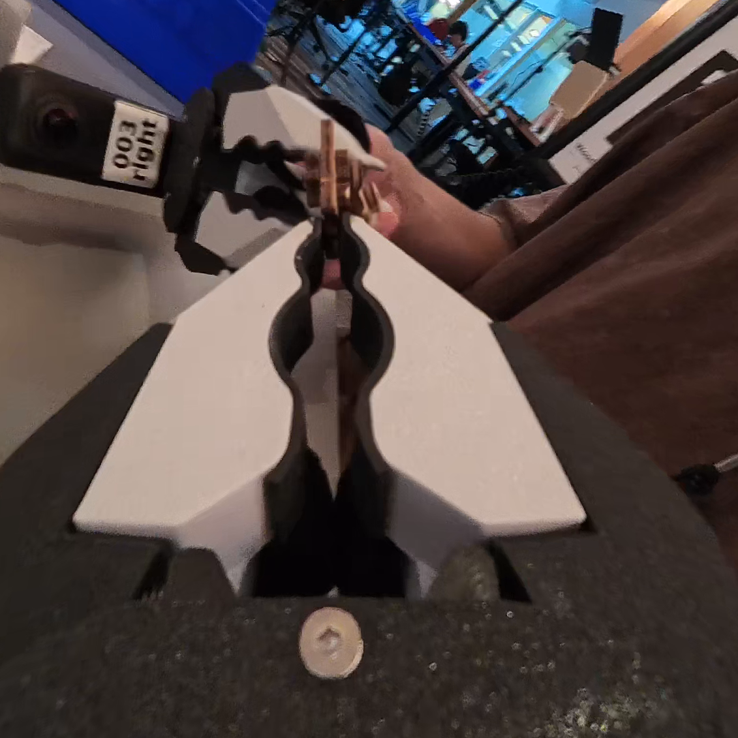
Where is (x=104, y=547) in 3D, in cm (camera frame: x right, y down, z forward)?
(-3.1, 2.0, 6.5)

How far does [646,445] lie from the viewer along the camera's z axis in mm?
294

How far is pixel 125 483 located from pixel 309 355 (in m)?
0.29

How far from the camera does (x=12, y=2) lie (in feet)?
0.65

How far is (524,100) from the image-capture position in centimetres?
406.9

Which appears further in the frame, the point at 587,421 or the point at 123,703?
the point at 587,421

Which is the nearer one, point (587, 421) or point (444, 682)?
point (444, 682)

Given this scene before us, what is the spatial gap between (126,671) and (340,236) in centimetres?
9.3

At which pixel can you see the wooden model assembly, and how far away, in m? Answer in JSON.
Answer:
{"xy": [333, 177], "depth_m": 0.130}

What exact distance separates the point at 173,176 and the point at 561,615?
25.6cm

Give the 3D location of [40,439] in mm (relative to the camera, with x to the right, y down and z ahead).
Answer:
(-46, 9, 74)

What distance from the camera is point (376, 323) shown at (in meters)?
0.10

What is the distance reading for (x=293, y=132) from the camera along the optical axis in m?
0.16

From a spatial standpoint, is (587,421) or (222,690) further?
(587,421)

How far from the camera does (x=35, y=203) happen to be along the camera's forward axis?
24.5cm

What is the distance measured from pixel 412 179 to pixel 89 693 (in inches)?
15.10

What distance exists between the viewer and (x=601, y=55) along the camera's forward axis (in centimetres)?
217.6

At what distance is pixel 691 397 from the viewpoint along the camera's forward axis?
0.29 m
